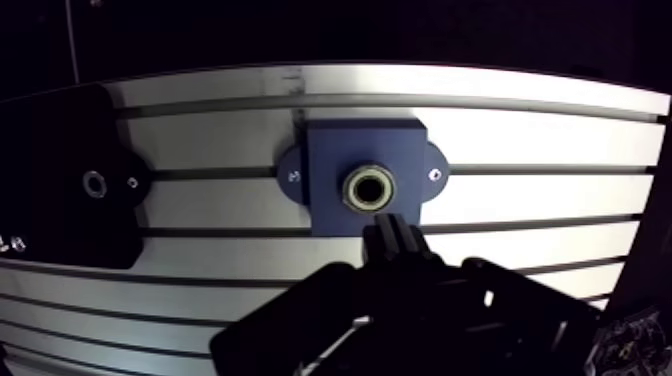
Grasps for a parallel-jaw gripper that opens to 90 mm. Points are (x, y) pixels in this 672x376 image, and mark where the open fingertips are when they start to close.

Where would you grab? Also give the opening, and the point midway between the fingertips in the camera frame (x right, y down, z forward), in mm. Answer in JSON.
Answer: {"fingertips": [[363, 230], [366, 109]], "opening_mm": 89, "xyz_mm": [30, -12, 261]}

